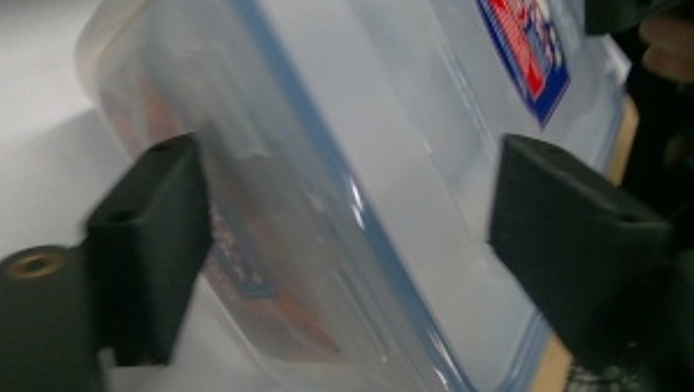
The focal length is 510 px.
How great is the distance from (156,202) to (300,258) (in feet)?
0.105

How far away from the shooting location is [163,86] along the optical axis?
95 mm

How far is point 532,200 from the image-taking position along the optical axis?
9.4cm

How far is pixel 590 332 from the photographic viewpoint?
0.269ft

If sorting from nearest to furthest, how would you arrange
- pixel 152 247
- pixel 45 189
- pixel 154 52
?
pixel 152 247 < pixel 154 52 < pixel 45 189

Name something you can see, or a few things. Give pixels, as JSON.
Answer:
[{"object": "container", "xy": [384, 80]}]

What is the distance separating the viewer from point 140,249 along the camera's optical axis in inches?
2.69

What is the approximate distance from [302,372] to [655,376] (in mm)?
84

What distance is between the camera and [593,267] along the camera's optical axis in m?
0.079

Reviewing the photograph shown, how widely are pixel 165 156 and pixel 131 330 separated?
1.20 inches

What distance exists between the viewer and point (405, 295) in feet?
0.296

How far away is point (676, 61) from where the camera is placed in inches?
10.10

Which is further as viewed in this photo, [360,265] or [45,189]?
[45,189]

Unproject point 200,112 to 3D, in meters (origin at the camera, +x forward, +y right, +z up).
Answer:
(0.092, -0.027, 0.016)

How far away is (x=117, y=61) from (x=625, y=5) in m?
0.173

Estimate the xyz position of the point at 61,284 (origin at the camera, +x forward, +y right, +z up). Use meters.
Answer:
(0.062, -0.036, -0.011)

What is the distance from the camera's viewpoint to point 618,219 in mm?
76

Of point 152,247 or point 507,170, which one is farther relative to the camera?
point 507,170
